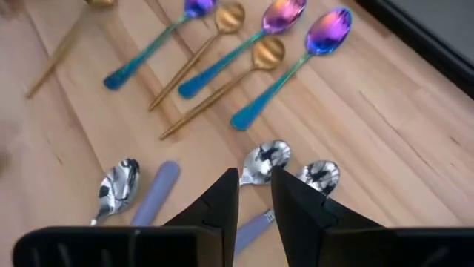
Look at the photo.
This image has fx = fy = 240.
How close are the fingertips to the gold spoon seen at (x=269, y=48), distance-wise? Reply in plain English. roughly 0.209 m
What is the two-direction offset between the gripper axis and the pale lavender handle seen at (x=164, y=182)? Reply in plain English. Move the gripper 0.077 m left and 0.065 m down.
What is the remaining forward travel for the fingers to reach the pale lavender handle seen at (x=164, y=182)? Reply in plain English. Around 0.099 m to go.
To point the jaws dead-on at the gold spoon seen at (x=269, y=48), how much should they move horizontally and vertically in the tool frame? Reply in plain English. To line the gripper up with the gold spoon seen at (x=269, y=48) in its own frame, it should move 0.028 m right and 0.051 m up.
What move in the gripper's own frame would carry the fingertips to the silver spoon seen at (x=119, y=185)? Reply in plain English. In the end effector's own frame, reaching the silver spoon seen at (x=119, y=185) takes a move of 0.112 m left, 0.059 m down and 0.084 m forward.
